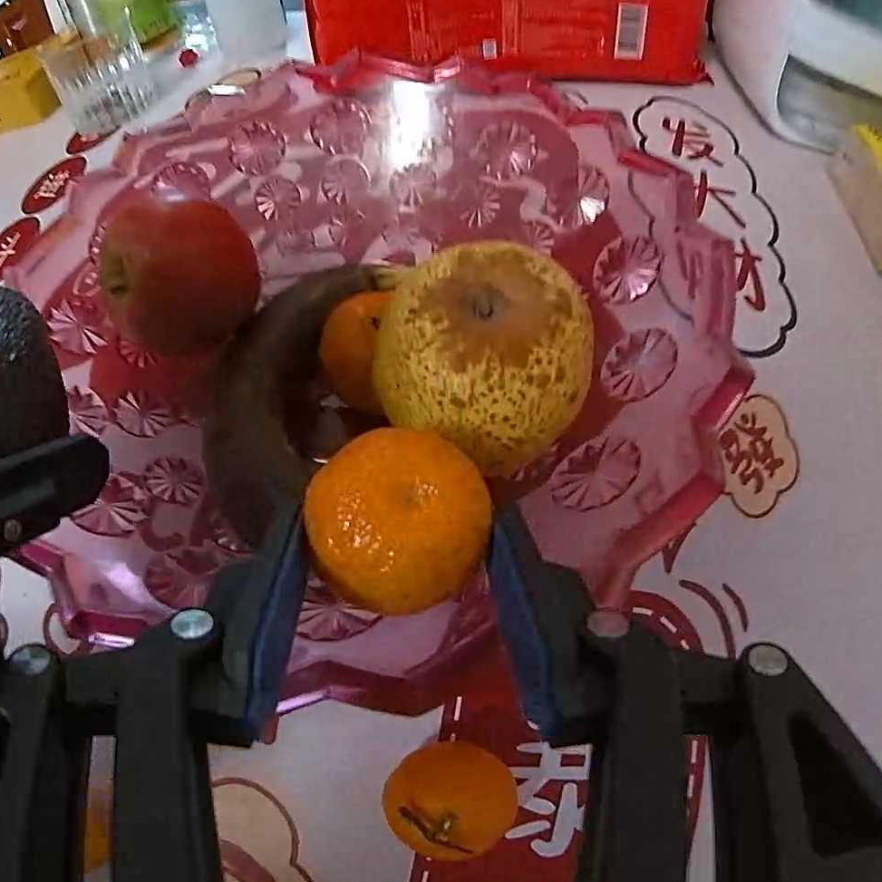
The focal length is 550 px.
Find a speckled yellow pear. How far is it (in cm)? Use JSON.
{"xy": [483, 353], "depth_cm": 14.1}
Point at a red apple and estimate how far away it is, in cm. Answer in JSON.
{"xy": [176, 263], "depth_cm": 17.5}
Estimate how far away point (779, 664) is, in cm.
6.1
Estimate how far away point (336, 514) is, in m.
0.110
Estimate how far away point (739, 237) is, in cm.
25.2
